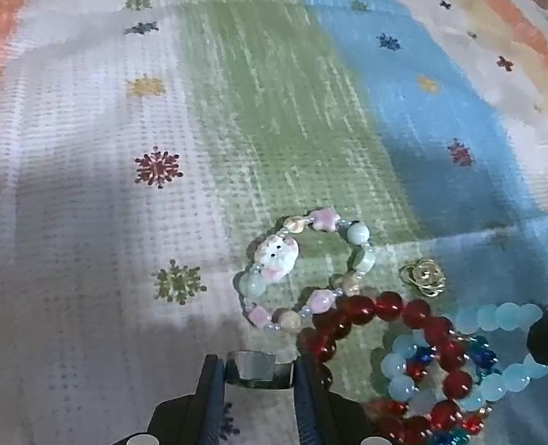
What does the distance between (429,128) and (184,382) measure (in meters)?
0.218

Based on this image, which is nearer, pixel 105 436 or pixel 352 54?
pixel 105 436

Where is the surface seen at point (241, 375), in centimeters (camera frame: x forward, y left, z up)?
(11.2, 0.9, -4.3)

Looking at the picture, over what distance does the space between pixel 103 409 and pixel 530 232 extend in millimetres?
265

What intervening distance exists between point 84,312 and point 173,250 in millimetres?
46

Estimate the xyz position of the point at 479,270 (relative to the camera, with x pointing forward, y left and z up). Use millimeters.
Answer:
(214, -116, -24)

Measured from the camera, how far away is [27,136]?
18.3 cm

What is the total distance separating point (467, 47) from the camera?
352 mm

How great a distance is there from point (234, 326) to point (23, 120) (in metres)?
0.153

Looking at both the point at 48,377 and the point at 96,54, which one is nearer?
the point at 48,377

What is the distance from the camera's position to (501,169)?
26.4 centimetres

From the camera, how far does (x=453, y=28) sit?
0.371 m

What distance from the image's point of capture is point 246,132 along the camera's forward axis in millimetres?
219

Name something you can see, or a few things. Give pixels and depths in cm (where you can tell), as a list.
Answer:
- white charm (274,256): 18.1 cm
- red bead bracelet (359,310)
- small multicolour bead bracelet (451,433)

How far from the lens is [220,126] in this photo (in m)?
0.216

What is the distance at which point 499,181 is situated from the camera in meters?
0.256

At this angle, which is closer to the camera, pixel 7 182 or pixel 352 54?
pixel 7 182

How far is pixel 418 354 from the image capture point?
17.0cm
